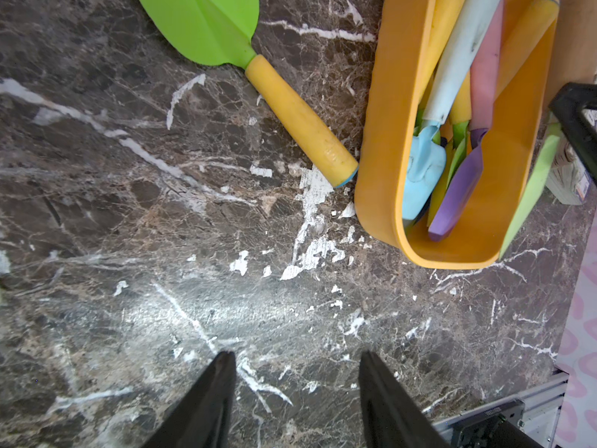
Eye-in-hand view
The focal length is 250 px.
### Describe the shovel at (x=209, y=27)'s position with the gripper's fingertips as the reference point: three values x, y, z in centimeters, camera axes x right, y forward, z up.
(-5.7, 6.8, 16.9)

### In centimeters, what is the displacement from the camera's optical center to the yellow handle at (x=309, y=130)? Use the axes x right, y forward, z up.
(0.9, 17.7, 6.1)

